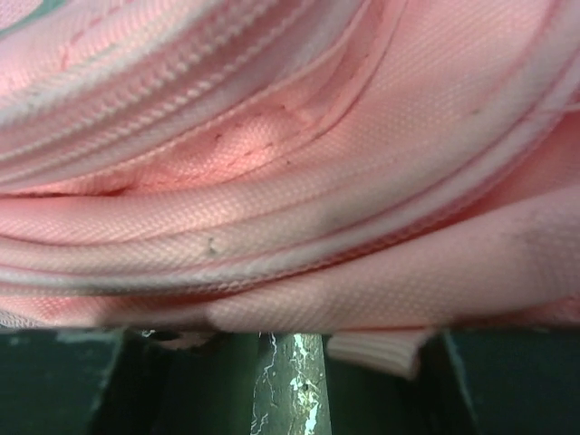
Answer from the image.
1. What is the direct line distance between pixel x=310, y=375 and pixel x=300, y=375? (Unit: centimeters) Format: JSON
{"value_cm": 0.7}
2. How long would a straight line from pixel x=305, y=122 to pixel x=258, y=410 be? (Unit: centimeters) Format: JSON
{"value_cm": 18.8}
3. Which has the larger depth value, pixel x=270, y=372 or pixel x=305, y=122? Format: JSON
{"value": "pixel x=270, y=372"}
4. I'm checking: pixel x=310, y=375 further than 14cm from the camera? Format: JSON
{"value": true}
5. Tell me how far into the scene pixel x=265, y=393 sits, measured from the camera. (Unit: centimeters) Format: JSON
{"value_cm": 22.5}
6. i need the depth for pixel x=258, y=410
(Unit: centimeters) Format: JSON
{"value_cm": 22.6}
